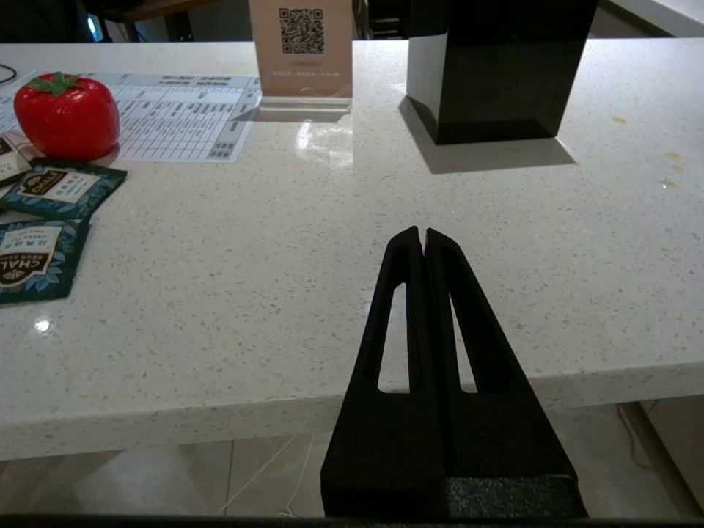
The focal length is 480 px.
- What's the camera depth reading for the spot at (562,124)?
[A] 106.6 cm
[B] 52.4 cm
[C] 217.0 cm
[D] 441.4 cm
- [B] 52.4 cm
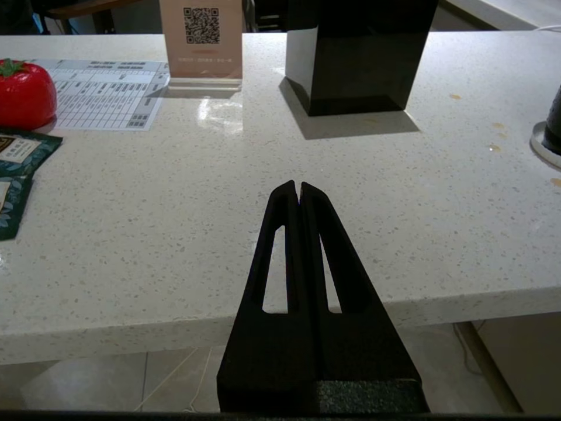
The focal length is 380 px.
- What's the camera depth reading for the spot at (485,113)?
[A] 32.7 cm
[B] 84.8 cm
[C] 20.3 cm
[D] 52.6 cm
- [D] 52.6 cm
